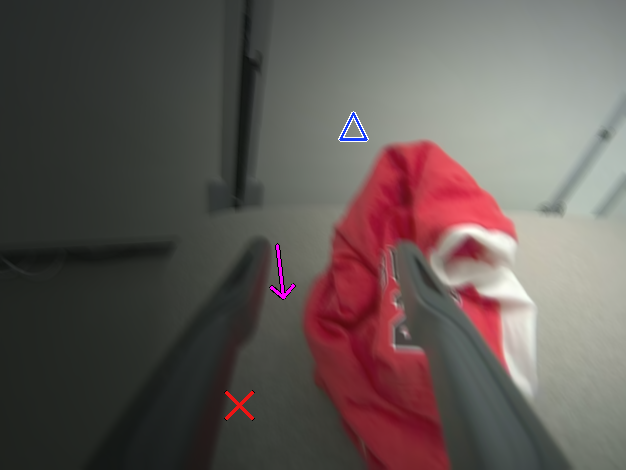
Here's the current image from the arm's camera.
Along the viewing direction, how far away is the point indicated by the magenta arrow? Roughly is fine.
Roughly 32 centimeters.
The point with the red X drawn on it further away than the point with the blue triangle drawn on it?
No.
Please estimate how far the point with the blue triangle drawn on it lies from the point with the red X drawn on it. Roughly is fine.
Estimated: 62 centimeters.
